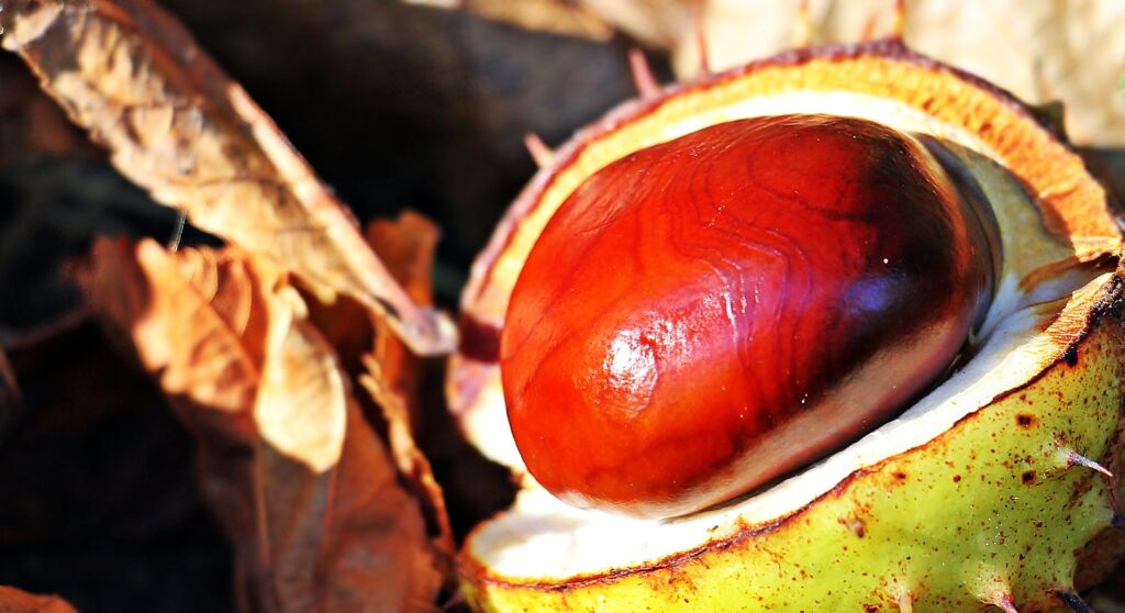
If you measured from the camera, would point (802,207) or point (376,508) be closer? point (802,207)
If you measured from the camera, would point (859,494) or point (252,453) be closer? point (859,494)
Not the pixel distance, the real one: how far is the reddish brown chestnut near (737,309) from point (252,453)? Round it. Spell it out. four centimetres
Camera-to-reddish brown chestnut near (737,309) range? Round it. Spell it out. ten centimetres
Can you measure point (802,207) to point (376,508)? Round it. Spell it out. four centimetres
